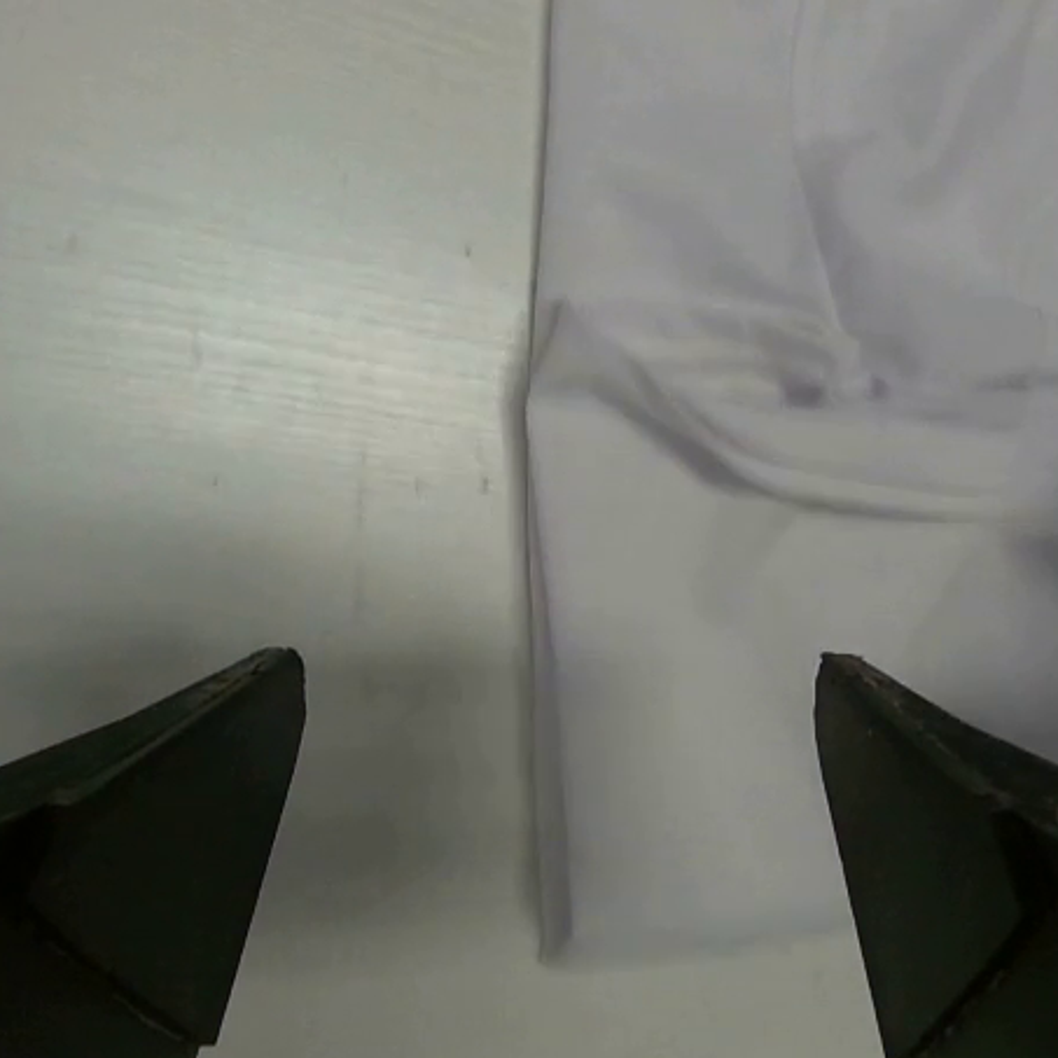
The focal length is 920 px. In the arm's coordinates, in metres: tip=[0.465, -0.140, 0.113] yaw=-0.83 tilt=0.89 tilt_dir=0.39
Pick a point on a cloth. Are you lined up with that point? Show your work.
Cloth: pixel (862, 262)
Going straight down, the gripper lands at: (422, 610)
Offset right in the image ~ 0.134 m
Offset up in the image ~ 0.100 m
Image right, in the arm's axes = (cos(yaw), sin(yaw)) = (cos(-0.83), sin(-0.83)) = (0.675, -0.738)
Image up, in the arm's axes = (-sin(yaw), cos(yaw)) = (0.738, 0.675)
Move = offset right * image right + offset up * image up = 0.134 * (0.675, -0.738) + 0.100 * (0.738, 0.675) = (0.164, -0.031) m
New position = tip + move = (0.465, -0.140) + (0.164, -0.031) = (0.629, -0.171) m
Length of the move = sqrt(0.164**2 + (-0.031)**2) = 0.167 m
Lined up (within 0.02 m)? 0.167 >= 0.02, so no
